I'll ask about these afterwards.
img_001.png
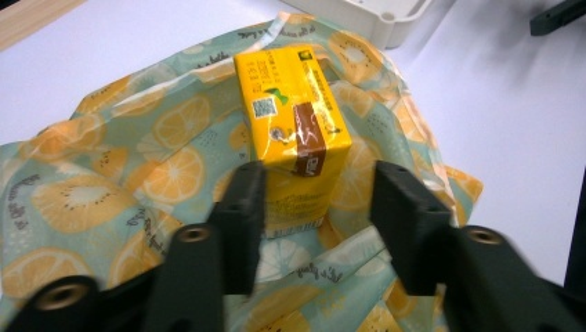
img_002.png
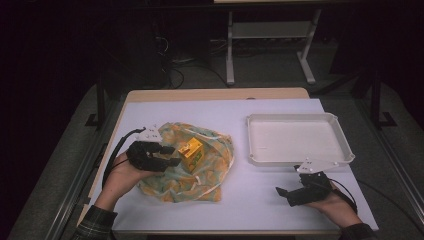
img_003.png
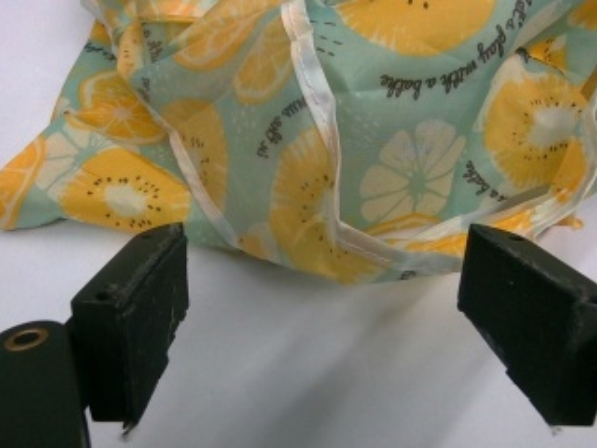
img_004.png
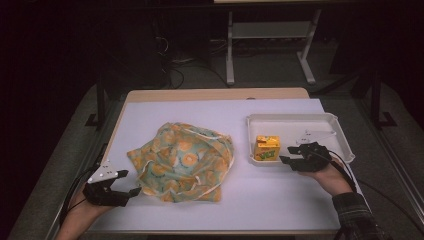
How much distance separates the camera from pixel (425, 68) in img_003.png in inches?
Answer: 5
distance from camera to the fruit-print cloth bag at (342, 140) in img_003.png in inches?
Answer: 5
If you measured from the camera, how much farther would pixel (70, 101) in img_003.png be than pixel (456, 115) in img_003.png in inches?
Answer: 2
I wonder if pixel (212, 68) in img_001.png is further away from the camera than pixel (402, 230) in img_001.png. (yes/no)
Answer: yes
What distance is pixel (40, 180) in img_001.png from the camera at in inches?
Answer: 6
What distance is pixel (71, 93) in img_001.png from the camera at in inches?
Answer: 10
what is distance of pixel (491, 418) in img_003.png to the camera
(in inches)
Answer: 5
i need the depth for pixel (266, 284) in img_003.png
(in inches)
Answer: 6
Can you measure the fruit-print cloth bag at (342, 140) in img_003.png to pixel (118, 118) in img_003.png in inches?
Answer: 4
